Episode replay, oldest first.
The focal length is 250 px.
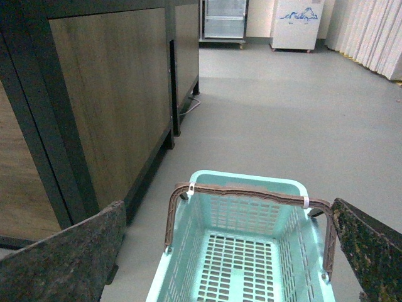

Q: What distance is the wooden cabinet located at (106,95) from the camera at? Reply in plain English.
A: Roughly 0.556 m from the viewpoint.
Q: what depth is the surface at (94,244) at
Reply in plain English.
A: That's 0.076 m.
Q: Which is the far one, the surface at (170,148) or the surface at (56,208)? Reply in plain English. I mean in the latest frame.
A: I'd go with the surface at (170,148).
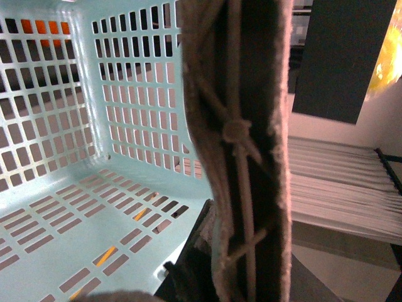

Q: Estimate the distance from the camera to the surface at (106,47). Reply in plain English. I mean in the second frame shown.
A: Approximately 0.325 m.
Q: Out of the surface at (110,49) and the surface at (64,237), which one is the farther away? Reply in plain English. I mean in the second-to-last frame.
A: The surface at (110,49), by depth.
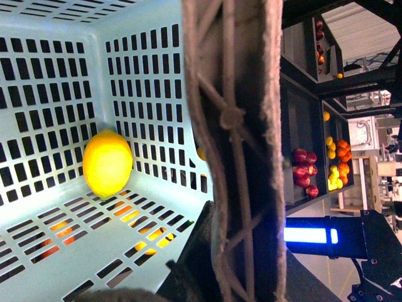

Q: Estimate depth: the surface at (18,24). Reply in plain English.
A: The surface at (18,24) sits about 0.214 m away.
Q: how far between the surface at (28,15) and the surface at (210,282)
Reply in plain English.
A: They're about 0.270 m apart.
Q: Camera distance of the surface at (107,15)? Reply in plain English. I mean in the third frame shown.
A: 0.238 m or so.
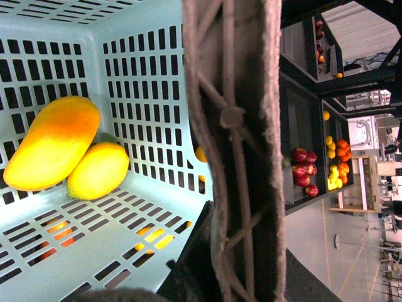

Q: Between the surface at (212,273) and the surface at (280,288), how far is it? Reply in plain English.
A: Straight line: 0.016 m.
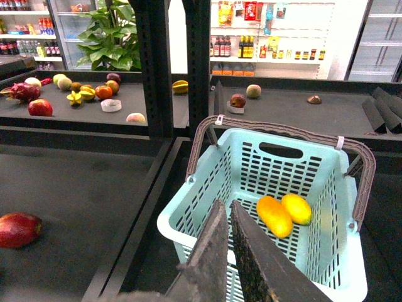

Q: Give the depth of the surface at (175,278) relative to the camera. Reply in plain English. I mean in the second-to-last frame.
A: It's 0.058 m away.
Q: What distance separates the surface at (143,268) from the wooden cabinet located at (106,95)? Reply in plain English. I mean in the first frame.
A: Just about 0.436 m.
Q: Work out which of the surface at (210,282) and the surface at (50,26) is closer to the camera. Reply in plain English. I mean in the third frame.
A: The surface at (210,282) is the nearer one.
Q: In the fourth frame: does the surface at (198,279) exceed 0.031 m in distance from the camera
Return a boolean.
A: true
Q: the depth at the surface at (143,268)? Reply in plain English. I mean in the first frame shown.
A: Maybe 0.641 m.
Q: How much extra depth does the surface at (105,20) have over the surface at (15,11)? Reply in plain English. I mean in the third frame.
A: I'd say 0.042 m.
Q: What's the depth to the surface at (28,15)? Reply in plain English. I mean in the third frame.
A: Around 0.219 m.
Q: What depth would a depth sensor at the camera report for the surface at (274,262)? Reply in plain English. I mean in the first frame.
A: It's 0.639 m away.
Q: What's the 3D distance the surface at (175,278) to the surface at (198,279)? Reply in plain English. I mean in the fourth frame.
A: 0.005 m or so.
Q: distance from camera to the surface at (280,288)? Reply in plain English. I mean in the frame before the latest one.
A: Close to 0.055 m.
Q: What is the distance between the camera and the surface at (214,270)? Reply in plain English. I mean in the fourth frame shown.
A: I'd estimate 0.058 m.
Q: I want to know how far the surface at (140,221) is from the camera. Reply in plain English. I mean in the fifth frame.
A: Maybe 0.572 m.
